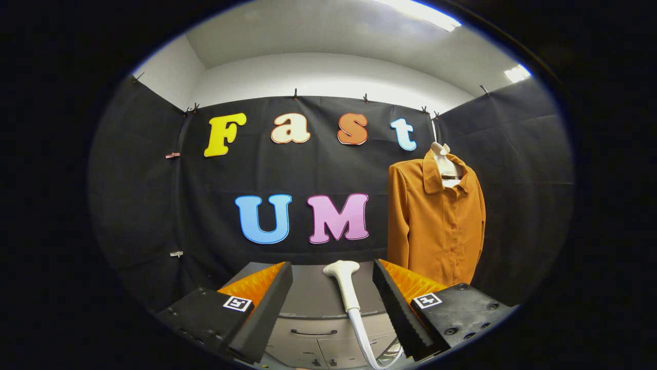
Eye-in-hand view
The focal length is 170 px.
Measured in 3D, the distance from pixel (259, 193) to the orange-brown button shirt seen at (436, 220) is 85.4 cm.
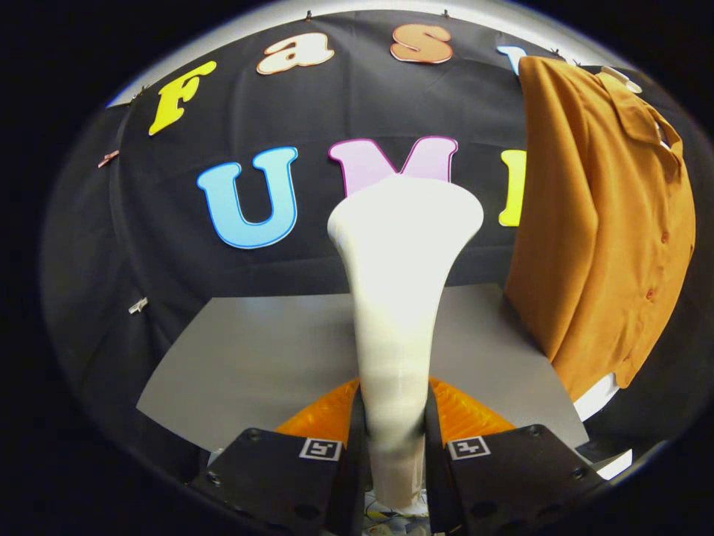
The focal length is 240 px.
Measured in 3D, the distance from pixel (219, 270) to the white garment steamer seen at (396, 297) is 81.3 cm.
